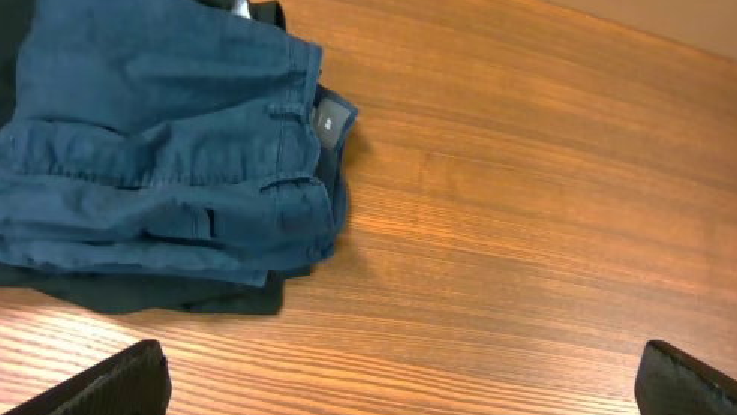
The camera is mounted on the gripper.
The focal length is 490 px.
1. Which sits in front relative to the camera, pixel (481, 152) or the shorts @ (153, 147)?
The shorts @ (153, 147)
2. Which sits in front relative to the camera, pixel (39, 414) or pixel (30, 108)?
Pixel (39, 414)
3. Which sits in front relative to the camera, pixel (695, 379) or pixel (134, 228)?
Pixel (695, 379)
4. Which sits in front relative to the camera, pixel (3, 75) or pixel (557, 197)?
Pixel (3, 75)
